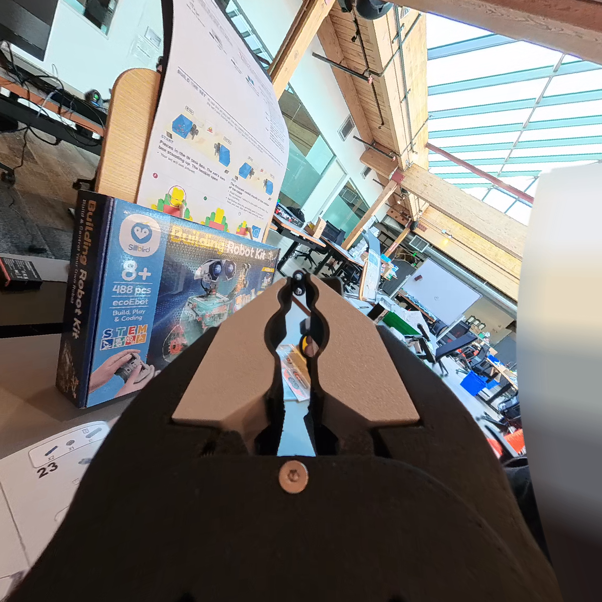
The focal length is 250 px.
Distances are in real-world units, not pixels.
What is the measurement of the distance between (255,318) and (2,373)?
1.158 feet

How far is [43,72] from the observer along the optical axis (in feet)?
3.698

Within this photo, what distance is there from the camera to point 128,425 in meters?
0.063

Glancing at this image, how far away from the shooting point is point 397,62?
3.772 metres

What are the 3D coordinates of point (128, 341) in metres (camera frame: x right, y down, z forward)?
(-0.198, 0.047, 0.290)

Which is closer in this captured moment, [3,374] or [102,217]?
[102,217]

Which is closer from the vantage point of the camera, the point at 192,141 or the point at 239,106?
the point at 192,141

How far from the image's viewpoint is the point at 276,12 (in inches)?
134.87

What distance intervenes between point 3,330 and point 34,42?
4.464 ft

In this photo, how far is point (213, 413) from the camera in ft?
0.217

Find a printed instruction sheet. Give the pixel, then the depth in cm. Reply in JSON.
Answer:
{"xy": [221, 130], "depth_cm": 38.9}

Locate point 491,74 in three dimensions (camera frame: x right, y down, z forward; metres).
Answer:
(3.260, -3.882, 4.322)

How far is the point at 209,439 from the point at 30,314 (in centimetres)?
43.8

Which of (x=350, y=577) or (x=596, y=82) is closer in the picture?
(x=350, y=577)

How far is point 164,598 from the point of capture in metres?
0.037

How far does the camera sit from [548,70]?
12.796 ft

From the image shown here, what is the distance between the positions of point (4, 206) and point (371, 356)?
91.80 inches

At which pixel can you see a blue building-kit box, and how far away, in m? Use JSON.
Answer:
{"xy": [156, 293], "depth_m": 0.302}

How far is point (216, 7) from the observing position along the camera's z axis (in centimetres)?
40.5
